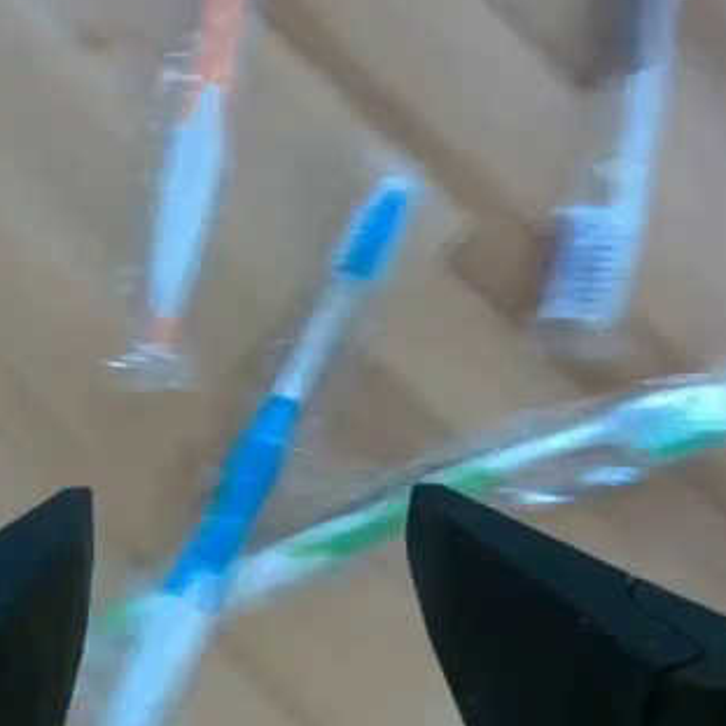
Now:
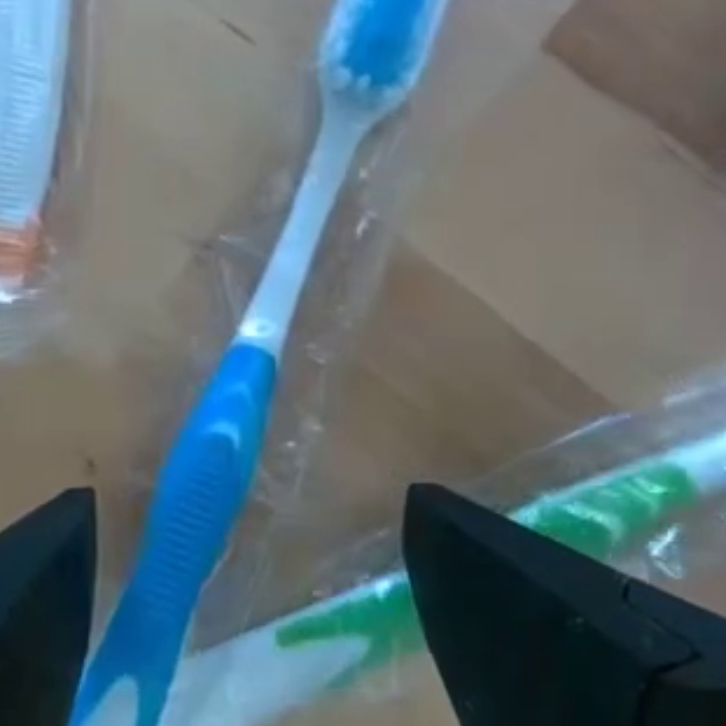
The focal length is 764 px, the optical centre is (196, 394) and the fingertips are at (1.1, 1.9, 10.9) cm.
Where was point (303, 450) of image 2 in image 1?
[303, 451]
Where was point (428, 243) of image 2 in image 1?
[381, 351]
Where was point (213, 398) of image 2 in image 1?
[261, 423]
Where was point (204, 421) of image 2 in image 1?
[255, 435]
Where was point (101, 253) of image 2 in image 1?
[209, 338]
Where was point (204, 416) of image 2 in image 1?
[255, 432]
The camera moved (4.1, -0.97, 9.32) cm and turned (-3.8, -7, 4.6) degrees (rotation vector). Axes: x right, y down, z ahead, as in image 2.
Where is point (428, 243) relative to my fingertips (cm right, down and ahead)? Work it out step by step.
Match in image 1: (381, 351)
Lens distortion: small
With the camera's turn undone = (381, 351) rotated by (3.8, 7, -4.6) degrees = (479, 278)
Parallax in x = 479 - 428 = 51 px
Pixels from centre = 479 - 196 = 283 px
Depth = (focal length * move right - pixels from centre * move ahead) / parallax = (764 * 4.1 - 283 * 9.32) / 51 = (3132.4 - 2637.56) / 51 = 494.84 / 51 = 9.7 cm
Right of the camera = (x - centre x) * depth / focal length = (428 - 196) * 9.7 / 764 = 2.9 cm
Down from the camera = (y - centre y) * depth / focal length = (243 - 394) * 9.7 / 764 = -1.9 cm
Offset = (right, down, depth) - fingertips = (2.9, -1.9, 9.7) - (1.1, 1.9, 10.9) = (1.8, -3.8, -1.2) cm
Between the fingers? no
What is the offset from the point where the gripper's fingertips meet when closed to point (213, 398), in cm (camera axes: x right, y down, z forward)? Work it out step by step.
Match in image 1: (261, 423)
Lens distortion: small
With the camera's turn undone = (261, 423) rotated by (3.8, 7, -4.6) degrees = (357, 363)
Parallax in x = 357 - 213 = 144 px
Pixels from centre = 357 - 196 = 161 px
Depth = (focal length * move right - pixels from centre * move ahead) / parallax = (764 * 4.1 - 161 * 9.32) / 144 = (3132.4 - 1500.52) / 144 = 1631.88 / 144 = 11.3 cm
Right of the camera = (x - centre x) * depth / focal length = (213 - 196) * 11.3 / 764 = 0.3 cm
Down from the camera = (y - centre y) * depth / focal length = (398 - 394) * 11.3 / 764 = 0.1 cm
Offset = (right, down, depth) - fingertips = (0.3, 0.1, 11.3) - (1.1, 1.9, 10.9) = (-0.8, -1.8, 0.4) cm
Between the fingers? maybe
